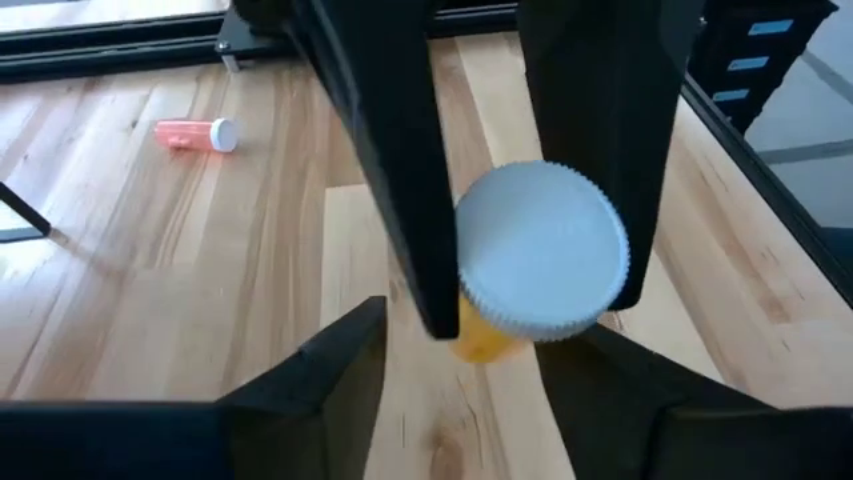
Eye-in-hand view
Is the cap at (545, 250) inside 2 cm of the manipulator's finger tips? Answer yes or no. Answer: no
